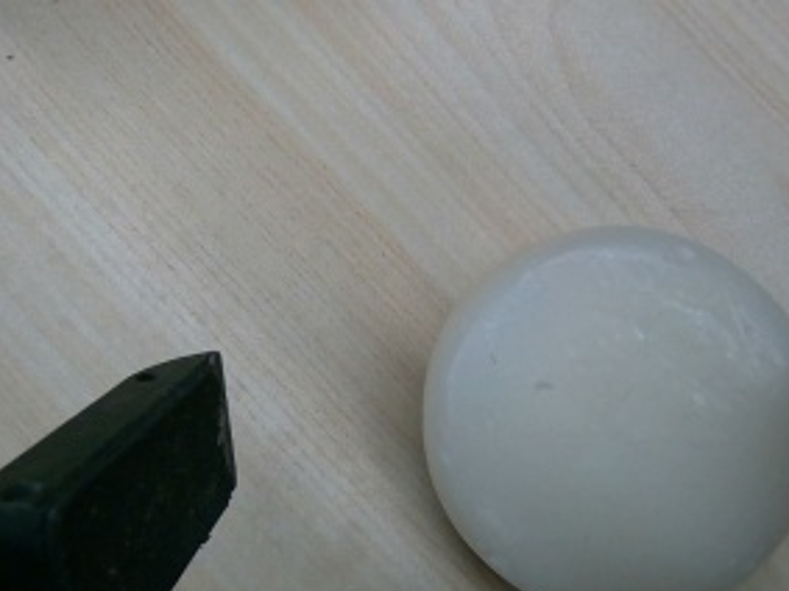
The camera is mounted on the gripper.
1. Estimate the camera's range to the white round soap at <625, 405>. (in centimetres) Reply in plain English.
It's about 9.3 cm away.
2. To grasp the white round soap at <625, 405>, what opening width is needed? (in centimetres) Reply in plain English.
I'd put it at 6.3 cm.
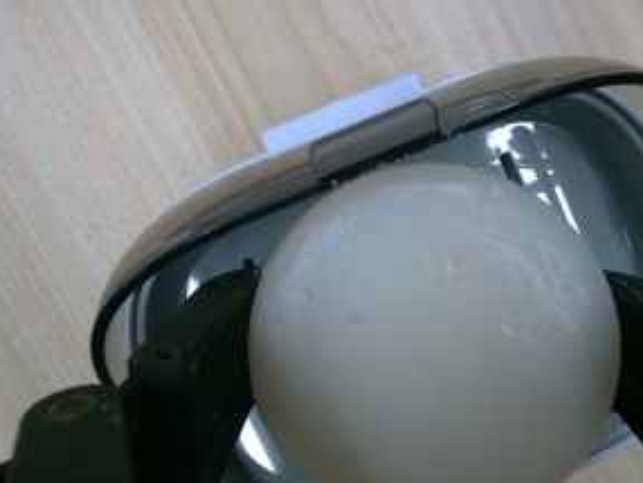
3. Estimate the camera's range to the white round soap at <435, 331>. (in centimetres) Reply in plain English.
It's about 7.5 cm away.
